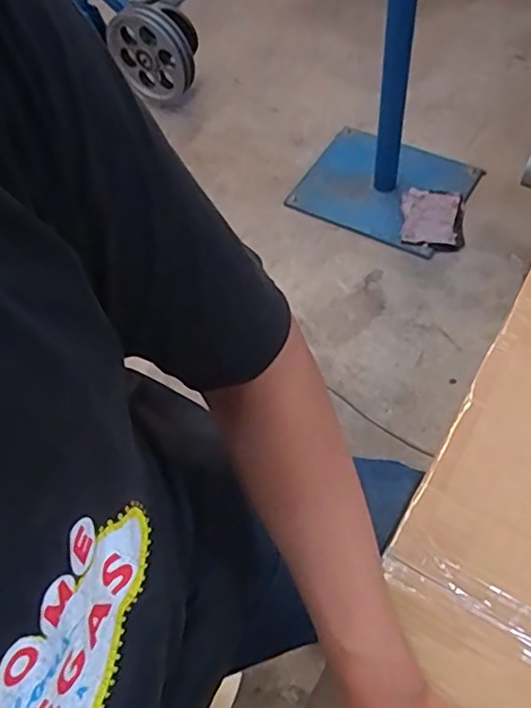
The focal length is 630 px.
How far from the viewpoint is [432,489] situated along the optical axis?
0.585 m

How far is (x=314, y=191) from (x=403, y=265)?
0.399 meters

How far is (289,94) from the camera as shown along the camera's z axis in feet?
6.525

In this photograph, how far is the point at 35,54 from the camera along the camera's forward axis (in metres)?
0.245

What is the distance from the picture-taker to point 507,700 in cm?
49.3

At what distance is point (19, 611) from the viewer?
0.869 ft

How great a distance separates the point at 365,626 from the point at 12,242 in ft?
1.111

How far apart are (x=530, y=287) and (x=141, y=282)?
1.724ft

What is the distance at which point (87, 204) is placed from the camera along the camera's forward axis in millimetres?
279

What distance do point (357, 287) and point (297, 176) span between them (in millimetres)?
448

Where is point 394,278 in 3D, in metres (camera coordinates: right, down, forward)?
(0.330, -0.194, 1.611)

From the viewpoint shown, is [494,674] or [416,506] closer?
[494,674]

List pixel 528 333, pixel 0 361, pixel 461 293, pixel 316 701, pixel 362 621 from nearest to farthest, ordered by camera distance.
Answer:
pixel 0 361
pixel 362 621
pixel 316 701
pixel 528 333
pixel 461 293

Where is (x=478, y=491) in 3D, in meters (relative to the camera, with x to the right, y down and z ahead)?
(0.197, 0.127, 0.588)

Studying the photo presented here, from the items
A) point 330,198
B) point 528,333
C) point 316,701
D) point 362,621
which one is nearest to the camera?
point 362,621

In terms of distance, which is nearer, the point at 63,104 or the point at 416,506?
the point at 63,104

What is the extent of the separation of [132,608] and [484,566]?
1.075 feet

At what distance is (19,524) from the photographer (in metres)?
0.259

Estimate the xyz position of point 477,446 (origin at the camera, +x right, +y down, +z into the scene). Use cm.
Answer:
(20.4, 8.9, 61.1)

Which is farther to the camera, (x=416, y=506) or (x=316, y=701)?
(x=416, y=506)

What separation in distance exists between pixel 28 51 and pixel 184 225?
0.384 ft

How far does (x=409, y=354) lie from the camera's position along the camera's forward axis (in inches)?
59.46

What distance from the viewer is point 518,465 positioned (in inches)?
23.56
